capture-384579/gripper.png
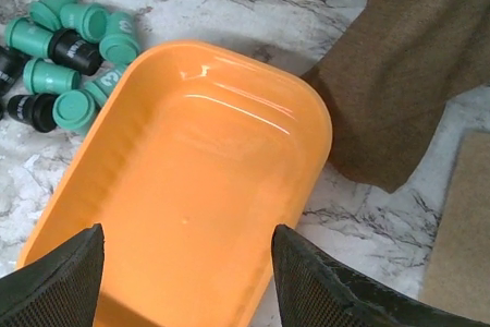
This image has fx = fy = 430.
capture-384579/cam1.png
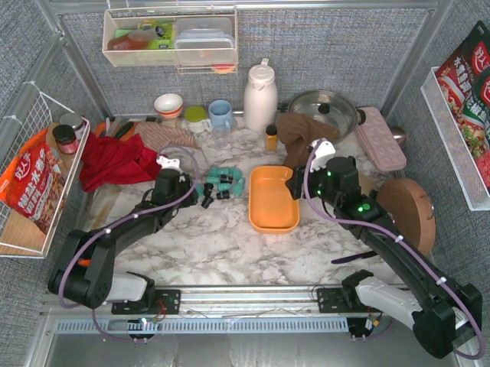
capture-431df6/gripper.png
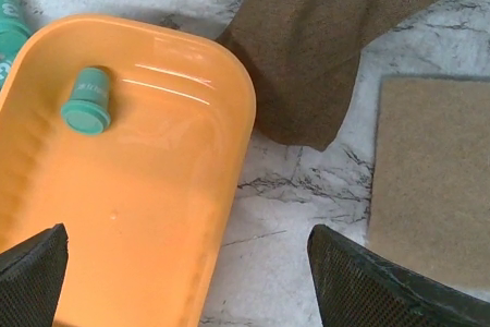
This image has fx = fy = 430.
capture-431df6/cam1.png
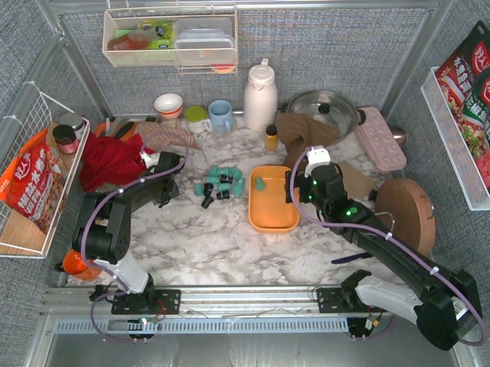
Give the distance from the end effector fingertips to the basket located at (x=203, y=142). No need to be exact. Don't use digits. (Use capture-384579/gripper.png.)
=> Nine inches.
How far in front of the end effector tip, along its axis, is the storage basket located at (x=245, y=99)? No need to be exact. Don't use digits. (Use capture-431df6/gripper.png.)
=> Five inches.
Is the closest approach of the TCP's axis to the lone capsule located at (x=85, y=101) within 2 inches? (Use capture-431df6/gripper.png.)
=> No.
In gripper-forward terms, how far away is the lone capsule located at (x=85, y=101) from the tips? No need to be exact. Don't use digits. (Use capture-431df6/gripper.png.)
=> Six inches.
